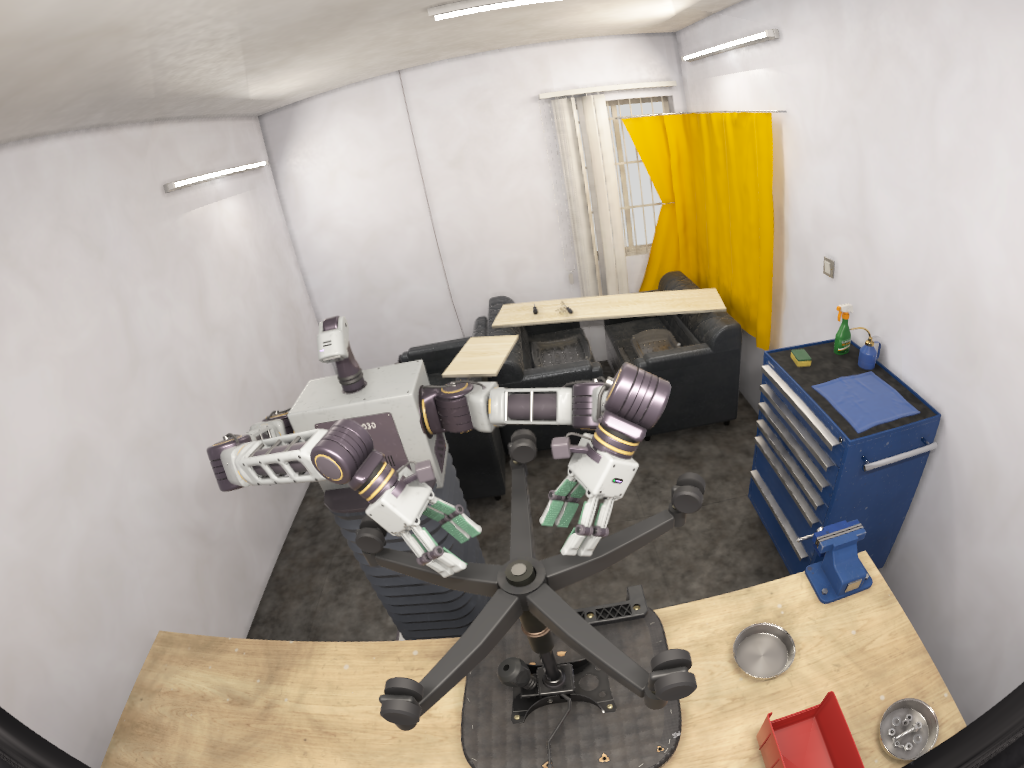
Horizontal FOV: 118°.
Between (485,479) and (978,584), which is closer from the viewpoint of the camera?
(978,584)

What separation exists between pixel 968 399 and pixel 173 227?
358.6 cm

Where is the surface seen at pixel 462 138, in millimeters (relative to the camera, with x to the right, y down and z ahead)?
(-357, -1773, 3281)

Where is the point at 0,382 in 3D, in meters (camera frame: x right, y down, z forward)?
(-1.740, -0.005, 1.047)

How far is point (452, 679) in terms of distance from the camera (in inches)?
23.81

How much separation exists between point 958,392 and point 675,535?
61.23 inches

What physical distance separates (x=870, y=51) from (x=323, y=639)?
11.519ft

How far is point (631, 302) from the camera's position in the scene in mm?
3199

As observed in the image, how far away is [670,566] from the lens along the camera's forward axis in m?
2.228

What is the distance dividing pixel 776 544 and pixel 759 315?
1.368 meters

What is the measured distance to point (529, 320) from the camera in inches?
126.86

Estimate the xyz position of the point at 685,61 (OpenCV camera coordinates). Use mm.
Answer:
(1246, -2317, 2900)

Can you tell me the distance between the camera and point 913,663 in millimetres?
758

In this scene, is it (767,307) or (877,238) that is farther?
(767,307)

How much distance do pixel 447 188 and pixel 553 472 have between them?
85.21 inches

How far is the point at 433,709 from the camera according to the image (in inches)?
38.49

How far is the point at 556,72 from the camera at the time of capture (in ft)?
10.018

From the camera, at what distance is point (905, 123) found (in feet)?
3.858

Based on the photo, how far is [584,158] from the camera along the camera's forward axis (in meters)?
3.494

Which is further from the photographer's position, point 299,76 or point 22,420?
point 299,76

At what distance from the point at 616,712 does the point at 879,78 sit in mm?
2142

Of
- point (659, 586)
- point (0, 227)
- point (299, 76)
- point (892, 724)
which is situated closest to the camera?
point (892, 724)

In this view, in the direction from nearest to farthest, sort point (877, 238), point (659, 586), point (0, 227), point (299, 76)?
point (0, 227) < point (877, 238) < point (659, 586) < point (299, 76)
